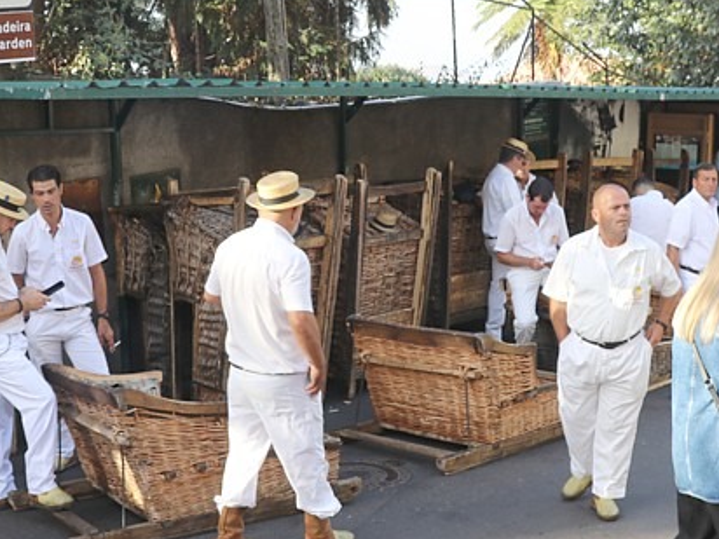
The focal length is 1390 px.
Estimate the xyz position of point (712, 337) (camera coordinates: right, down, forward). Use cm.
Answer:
(121, 23, 484)

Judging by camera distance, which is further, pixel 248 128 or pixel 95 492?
pixel 248 128

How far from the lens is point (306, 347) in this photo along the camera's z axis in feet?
21.2

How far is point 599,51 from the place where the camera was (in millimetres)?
23481

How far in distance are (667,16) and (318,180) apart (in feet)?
41.8

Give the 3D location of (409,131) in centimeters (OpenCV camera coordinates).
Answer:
(46, -127, 1289)

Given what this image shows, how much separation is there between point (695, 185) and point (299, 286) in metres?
5.37

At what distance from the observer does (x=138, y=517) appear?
7.50 meters

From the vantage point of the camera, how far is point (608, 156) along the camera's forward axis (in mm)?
15204

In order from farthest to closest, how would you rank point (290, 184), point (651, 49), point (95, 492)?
point (651, 49) > point (95, 492) > point (290, 184)

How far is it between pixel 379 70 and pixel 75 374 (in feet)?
46.3

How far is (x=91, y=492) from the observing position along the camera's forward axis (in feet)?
25.5

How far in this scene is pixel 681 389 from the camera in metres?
4.99

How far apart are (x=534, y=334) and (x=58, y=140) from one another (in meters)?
4.11

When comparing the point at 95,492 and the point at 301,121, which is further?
the point at 301,121

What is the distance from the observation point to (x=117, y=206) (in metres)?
9.94

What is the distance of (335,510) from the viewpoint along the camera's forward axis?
22.4 feet

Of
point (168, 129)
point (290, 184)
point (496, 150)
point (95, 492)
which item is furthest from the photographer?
point (496, 150)

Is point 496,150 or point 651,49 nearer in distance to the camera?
point 496,150

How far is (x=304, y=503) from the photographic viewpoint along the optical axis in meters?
6.77

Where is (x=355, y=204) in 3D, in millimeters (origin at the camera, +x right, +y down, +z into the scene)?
(-35, -486, 10468)

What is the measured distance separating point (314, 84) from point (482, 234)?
323cm

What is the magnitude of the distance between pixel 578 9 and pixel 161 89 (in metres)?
17.4
